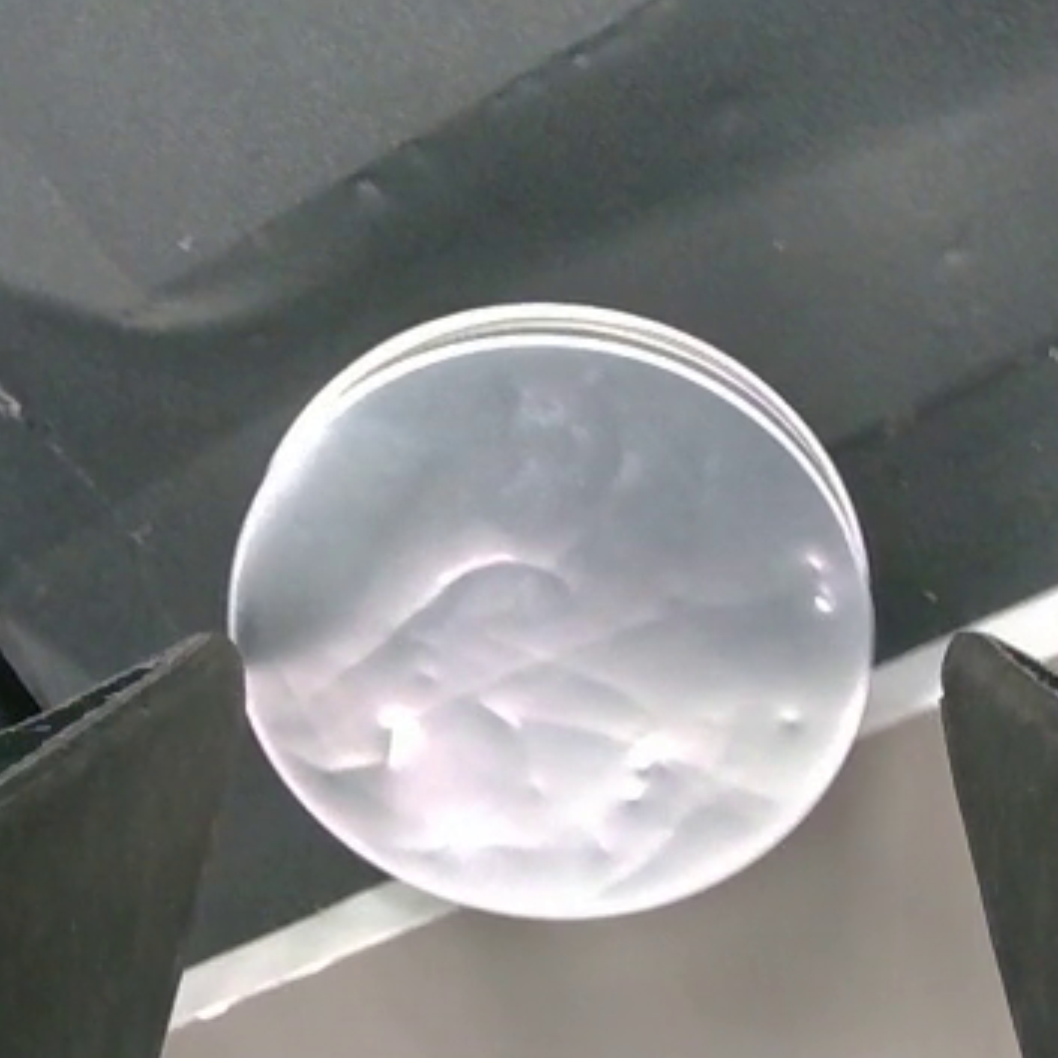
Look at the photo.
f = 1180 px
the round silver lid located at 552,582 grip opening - 2.9in.
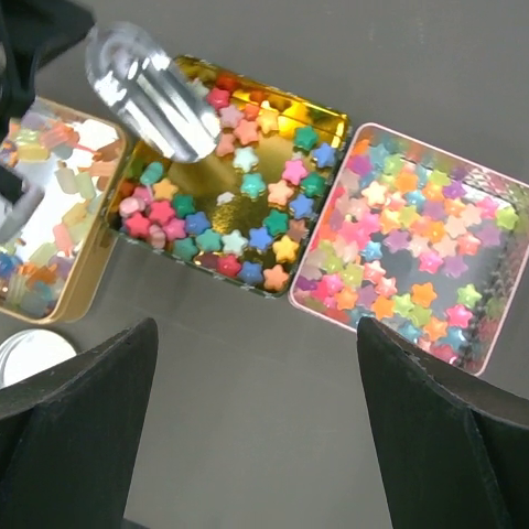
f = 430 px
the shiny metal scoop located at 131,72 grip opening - 2.2in.
